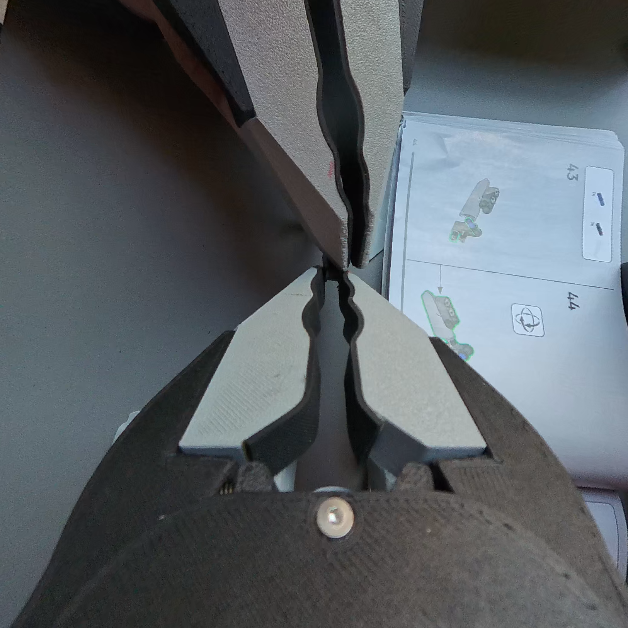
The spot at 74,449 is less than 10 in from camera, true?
Yes.

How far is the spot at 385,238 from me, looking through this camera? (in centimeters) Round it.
Approx. 17 cm.

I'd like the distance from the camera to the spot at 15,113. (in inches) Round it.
Approx. 7 in.

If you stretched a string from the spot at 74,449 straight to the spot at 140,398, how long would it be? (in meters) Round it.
Approx. 0.04 m.

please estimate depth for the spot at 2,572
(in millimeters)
Approx. 171 mm.

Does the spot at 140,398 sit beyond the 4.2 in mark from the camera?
Yes.

